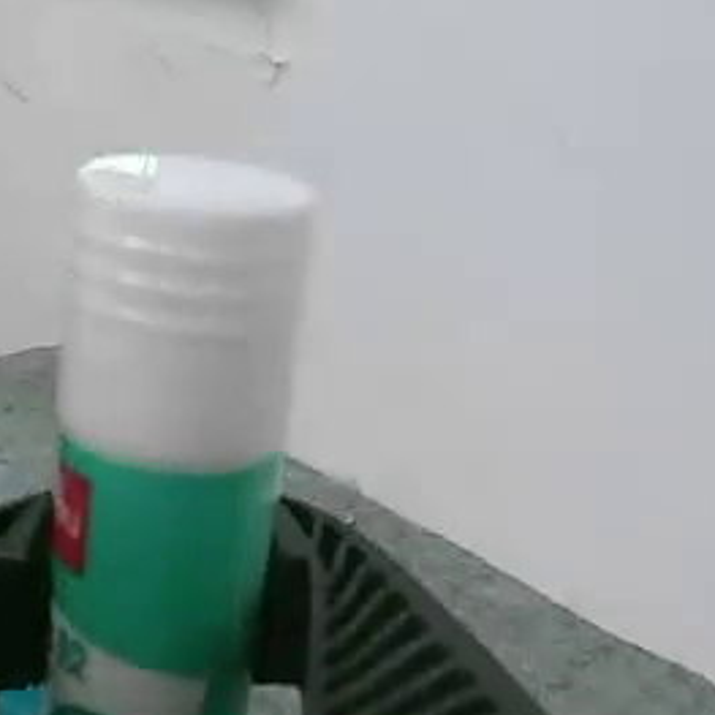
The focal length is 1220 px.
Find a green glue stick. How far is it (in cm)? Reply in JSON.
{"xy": [178, 308], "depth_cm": 10.4}
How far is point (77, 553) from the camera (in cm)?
11.2
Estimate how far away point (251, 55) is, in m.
0.57
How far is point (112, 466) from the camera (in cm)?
10.9
